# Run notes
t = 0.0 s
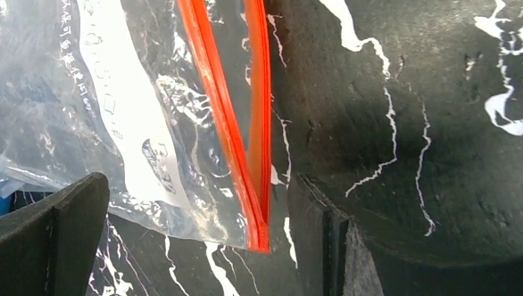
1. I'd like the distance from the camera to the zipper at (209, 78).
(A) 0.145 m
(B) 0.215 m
(A) 0.145 m
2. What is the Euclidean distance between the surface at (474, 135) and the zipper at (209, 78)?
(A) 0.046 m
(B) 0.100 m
(B) 0.100 m
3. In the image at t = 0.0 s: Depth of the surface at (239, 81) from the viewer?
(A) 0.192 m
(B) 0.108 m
(A) 0.192 m
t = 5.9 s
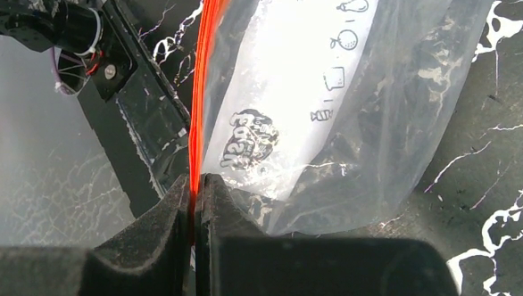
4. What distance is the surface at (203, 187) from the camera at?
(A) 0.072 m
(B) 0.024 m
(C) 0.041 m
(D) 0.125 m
(D) 0.125 m
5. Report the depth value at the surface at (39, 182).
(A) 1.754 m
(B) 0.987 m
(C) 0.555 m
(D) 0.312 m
(C) 0.555 m
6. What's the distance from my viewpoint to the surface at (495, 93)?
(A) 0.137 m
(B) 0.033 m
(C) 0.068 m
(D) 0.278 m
(D) 0.278 m
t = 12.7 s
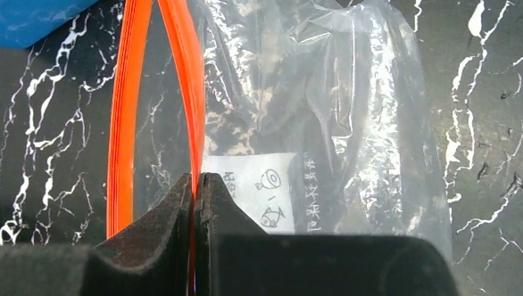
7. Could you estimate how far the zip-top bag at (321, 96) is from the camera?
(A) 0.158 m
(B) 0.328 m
(B) 0.328 m
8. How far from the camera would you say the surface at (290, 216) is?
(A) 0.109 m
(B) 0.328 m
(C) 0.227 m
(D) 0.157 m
(B) 0.328 m
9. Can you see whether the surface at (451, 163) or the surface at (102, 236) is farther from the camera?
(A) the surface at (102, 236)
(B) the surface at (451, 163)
(A) the surface at (102, 236)
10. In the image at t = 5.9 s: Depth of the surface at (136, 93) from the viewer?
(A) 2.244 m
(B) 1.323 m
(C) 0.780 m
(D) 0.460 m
(D) 0.460 m
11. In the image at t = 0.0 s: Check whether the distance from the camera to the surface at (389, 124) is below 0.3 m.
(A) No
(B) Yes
(B) Yes
